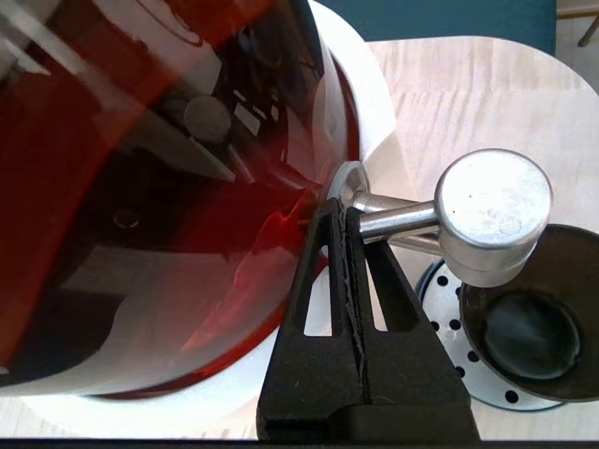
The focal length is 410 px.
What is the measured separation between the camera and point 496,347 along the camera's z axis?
0.27m

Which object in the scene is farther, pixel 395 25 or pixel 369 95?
pixel 395 25

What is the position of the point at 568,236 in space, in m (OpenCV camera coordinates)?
(0.131, 0.006, 0.199)

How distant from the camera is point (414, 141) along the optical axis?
0.40 m

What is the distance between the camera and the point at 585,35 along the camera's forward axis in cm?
108.8

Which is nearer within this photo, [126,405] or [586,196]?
[126,405]

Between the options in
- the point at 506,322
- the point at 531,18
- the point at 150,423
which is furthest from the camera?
the point at 531,18

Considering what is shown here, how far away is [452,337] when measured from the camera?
0.29m

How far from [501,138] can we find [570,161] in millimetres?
59

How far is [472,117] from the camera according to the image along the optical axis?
39.3 cm

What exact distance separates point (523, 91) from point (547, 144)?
0.06 metres

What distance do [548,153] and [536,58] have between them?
0.330 ft

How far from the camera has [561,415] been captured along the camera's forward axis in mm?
288

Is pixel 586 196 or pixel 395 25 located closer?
pixel 586 196

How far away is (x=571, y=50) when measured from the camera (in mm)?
1140

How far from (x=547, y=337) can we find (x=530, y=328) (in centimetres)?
1.1

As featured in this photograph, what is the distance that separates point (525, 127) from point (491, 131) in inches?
1.11

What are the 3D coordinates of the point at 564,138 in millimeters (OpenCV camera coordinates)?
(231, -75, 357)

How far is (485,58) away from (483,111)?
0.200 ft

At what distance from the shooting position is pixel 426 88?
1.384 feet

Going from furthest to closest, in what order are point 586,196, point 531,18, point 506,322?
1. point 531,18
2. point 586,196
3. point 506,322

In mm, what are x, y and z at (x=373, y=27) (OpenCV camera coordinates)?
(155, -414, 865)

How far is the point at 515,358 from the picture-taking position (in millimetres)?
262
